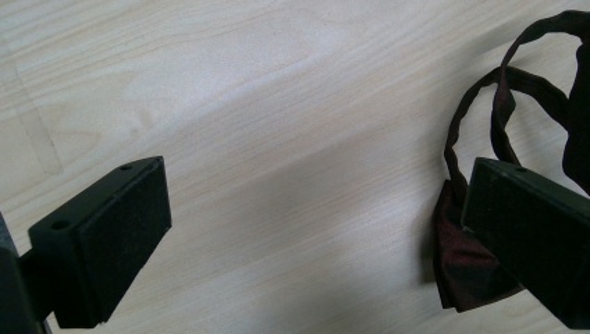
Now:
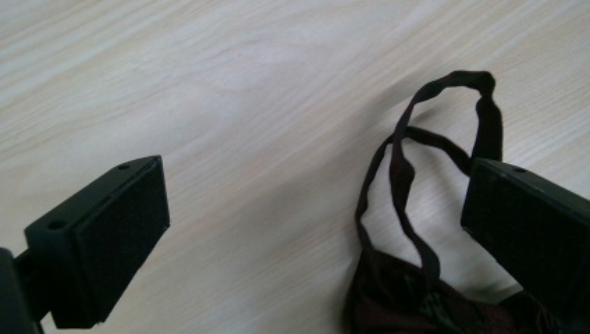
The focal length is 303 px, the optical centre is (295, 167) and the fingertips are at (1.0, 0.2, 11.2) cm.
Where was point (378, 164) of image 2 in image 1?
[469, 102]
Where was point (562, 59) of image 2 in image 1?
out of view
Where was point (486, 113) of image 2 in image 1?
[584, 61]
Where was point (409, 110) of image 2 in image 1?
[513, 50]
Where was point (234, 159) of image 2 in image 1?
[330, 85]
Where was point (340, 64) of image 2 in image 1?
[438, 7]
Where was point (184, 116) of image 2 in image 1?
[286, 40]
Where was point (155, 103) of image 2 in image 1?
[259, 25]
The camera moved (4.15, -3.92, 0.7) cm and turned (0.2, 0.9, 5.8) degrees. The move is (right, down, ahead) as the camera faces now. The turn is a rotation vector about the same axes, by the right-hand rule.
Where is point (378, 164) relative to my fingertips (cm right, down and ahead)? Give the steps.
In image 1: (469, 102)
Lens distortion: small
With the camera's turn undone = (469, 102) rotated by (-0.2, -0.9, -5.8) degrees = (455, 87)
Shift in x = 455 − 378 = 77 px
Pixels from centre = 455 − 295 = 160 px
Depth = (focal length × move right − pixels from centre × move ahead) / shift = (303 × 4.15 − 160 × 0.7) / 77 = (1257.45 − 112) / 77 = 1145.45 / 77 = 14.9 cm
Right of the camera = (x − centre x) × depth / focal length = (378 − 295) × 14.9 / 303 = 4.1 cm
Down from the camera = (y − centre y) × depth / focal length = (164 − 167) × 14.9 / 303 = -0.1 cm
Offset = (right, down, depth) − fingertips = (4.1, -0.1, 14.9) − (1.0, 0.2, 11.2) = (3.1, -0.3, 3.7) cm
Between the fingers? no
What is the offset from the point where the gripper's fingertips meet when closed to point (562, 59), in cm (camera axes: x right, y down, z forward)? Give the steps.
In image 1: out of view, so can't triangulate
Depth by eye ≈ 15.5 cm
Right of the camera ≈ 13.8 cm
Down from the camera ≈ -5.6 cm
Offset = (right, down, depth) − fingertips = (13.8, -5.6, 15.5) − (1.0, 0.2, 11.2) = (12.8, -5.8, 4.3) cm
Between the fingers? no
